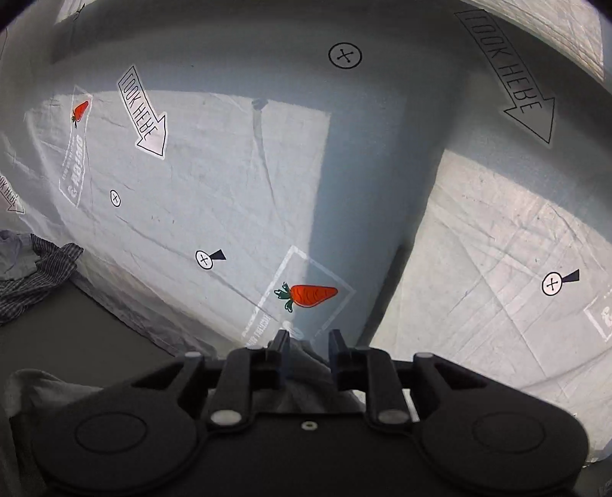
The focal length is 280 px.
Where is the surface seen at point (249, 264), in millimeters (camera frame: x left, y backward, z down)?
(60, -272, 0)

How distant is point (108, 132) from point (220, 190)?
188 mm

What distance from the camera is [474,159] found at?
18.5 cm

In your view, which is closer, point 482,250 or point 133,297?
point 482,250

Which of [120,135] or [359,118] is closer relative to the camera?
[359,118]

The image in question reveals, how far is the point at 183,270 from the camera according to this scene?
305 mm

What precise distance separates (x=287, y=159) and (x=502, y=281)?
21.8 centimetres

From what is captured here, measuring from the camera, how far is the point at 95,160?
0.276 metres

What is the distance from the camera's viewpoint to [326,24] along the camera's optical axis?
16.9cm

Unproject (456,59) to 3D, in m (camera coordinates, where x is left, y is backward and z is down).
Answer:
(-0.112, -0.157, -0.161)

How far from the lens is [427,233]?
0.218m

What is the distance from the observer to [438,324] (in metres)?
0.248

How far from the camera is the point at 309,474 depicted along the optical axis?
0.041m

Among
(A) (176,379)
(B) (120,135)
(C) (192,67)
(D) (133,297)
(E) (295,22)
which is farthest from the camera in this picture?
(D) (133,297)

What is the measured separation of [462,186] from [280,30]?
0.199 metres

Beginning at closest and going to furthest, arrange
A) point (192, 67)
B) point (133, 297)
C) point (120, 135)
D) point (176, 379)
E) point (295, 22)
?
point (176, 379) < point (295, 22) < point (192, 67) < point (120, 135) < point (133, 297)

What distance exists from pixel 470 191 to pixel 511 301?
11.5 centimetres

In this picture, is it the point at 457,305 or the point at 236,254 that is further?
the point at 236,254

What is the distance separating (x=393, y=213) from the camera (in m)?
0.219

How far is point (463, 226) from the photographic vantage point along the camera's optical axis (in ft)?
0.683

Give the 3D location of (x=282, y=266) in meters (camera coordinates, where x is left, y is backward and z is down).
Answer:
(0.027, -0.263, 0.002)

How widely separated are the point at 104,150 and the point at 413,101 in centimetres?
34.9

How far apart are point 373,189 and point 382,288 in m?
0.088
